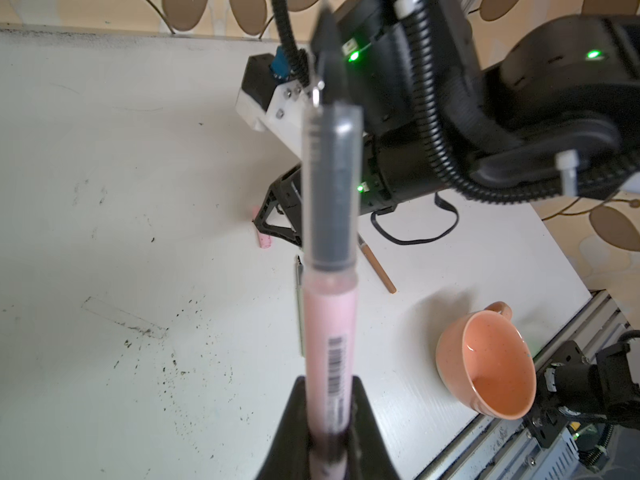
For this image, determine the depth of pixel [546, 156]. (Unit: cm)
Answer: 12.4 cm.
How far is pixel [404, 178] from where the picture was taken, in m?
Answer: Estimated at 0.181 m.
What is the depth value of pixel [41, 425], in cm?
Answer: 24.4 cm, roughly.
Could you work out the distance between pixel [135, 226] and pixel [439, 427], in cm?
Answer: roughly 45.4 cm
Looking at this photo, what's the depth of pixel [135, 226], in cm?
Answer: Its depth is about 33.0 cm.
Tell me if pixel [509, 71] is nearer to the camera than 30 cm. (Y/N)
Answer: Y.
